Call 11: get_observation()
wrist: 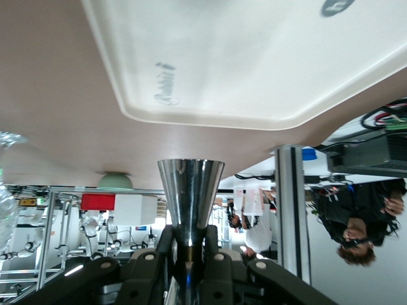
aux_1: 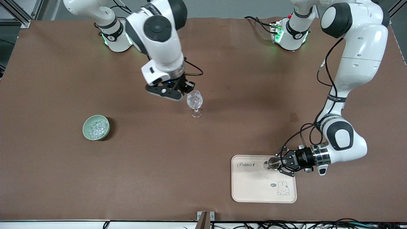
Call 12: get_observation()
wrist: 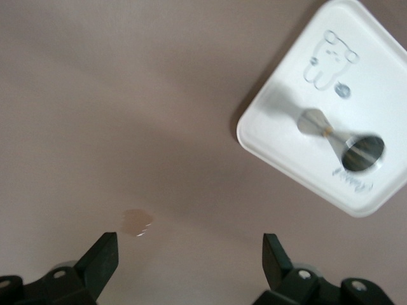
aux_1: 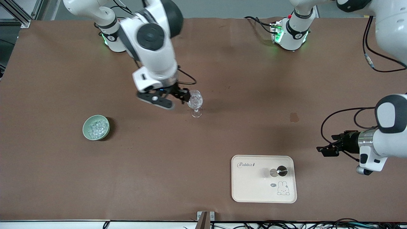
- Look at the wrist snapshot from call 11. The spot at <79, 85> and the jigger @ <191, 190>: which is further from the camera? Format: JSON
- {"value": "spot at <79, 85>"}
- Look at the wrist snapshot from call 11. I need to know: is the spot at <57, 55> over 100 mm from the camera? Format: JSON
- {"value": true}
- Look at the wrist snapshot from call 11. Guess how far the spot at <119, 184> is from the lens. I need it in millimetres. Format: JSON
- {"value_mm": 898}
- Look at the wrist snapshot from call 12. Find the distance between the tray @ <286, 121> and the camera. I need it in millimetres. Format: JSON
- {"value_mm": 357}
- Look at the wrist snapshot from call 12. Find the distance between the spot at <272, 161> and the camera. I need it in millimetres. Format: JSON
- {"value_mm": 382}
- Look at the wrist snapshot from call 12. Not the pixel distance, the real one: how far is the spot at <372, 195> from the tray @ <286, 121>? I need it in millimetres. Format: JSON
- {"value_mm": 231}
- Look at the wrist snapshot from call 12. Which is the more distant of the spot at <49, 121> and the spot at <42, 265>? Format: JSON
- {"value": "spot at <42, 265>"}
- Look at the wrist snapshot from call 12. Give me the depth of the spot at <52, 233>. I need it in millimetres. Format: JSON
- {"value_mm": 402}
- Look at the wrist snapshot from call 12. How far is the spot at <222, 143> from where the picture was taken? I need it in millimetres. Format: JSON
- {"value_mm": 363}
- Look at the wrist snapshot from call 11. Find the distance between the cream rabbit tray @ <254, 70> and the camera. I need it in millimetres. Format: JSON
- {"value_mm": 218}
